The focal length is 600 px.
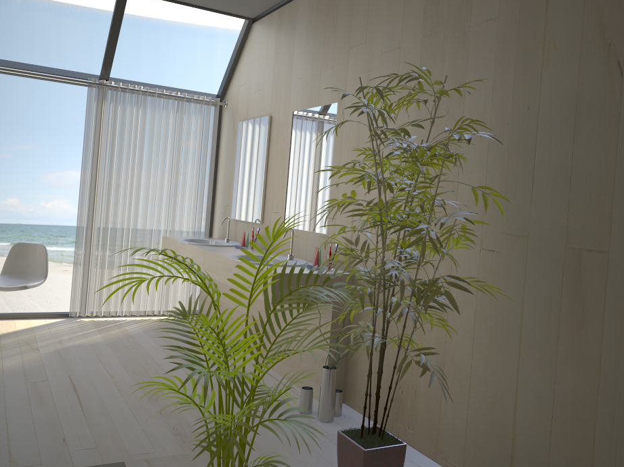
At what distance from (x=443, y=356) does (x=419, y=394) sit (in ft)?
0.92

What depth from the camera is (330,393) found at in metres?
3.29

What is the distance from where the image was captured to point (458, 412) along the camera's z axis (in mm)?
2787

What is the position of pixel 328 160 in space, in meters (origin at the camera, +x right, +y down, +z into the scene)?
(0.11, -0.49, 3.94)

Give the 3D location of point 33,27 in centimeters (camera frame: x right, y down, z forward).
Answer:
(-663, -491, 1405)

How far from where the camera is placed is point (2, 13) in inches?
541

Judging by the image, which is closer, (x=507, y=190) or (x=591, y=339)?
(x=591, y=339)

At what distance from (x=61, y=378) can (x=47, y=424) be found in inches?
28.9

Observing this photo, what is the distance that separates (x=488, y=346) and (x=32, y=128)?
14.1 m

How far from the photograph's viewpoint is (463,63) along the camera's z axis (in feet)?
9.30

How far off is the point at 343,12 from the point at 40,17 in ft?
41.9

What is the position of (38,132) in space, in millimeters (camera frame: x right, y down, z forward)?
(-6555, -2434, 14304)

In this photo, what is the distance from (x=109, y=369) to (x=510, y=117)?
2905 mm

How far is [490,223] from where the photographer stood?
2.65 metres

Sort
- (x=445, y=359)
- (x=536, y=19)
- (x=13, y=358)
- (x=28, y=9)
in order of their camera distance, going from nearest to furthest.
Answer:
(x=536, y=19) < (x=445, y=359) < (x=13, y=358) < (x=28, y=9)

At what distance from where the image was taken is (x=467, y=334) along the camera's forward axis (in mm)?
2749

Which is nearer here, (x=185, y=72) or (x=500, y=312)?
(x=500, y=312)

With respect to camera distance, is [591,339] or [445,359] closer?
[591,339]

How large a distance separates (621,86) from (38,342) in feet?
13.5

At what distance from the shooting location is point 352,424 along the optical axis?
3.32 meters

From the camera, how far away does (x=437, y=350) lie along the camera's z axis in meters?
2.93

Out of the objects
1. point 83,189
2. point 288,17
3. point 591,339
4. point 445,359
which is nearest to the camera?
point 591,339

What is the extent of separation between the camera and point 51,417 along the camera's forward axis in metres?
3.07
